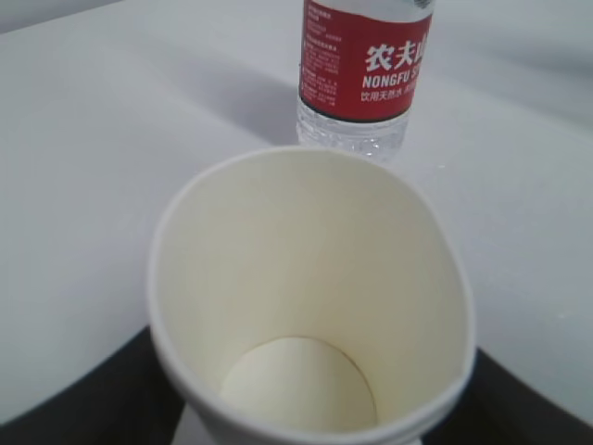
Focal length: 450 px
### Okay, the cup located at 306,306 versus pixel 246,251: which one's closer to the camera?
pixel 246,251

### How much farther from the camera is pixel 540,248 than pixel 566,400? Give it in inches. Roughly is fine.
about 2 inches

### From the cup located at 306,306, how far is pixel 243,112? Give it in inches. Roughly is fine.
about 7 inches

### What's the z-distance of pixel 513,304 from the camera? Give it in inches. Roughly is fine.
about 8 inches

